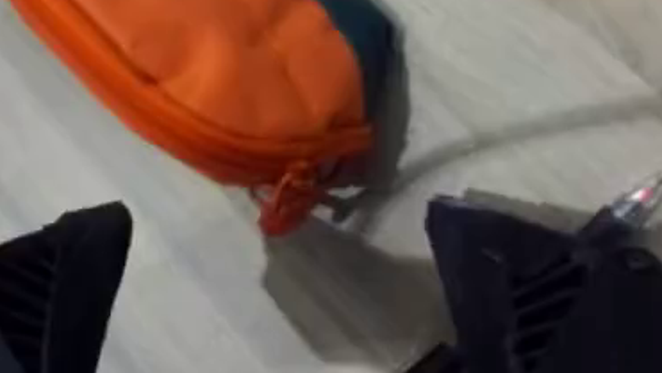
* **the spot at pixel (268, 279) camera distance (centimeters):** 27.0
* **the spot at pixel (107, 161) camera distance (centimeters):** 30.4
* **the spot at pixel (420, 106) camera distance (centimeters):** 23.1
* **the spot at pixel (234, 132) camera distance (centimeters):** 17.9
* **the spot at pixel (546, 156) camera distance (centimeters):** 21.5
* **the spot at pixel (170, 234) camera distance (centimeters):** 29.1
